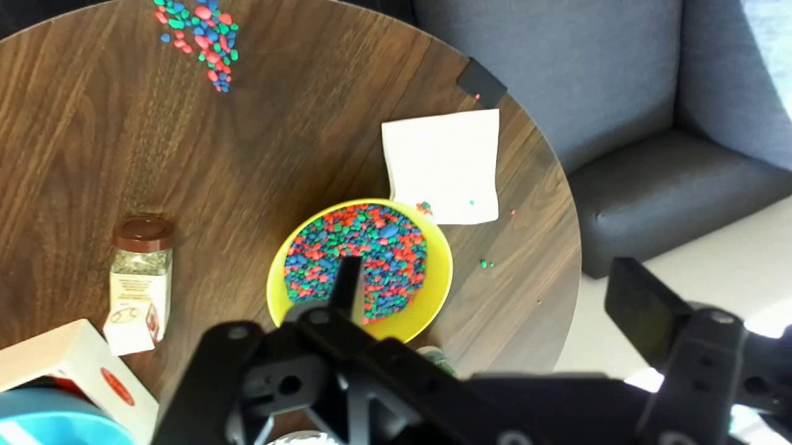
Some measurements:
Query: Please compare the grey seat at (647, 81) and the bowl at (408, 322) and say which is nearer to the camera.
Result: the bowl
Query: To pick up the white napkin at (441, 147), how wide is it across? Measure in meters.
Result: about 0.115m
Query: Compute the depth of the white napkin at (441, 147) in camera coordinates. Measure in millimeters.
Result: about 454mm
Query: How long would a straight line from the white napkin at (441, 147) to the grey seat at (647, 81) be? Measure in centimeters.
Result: about 106.2cm
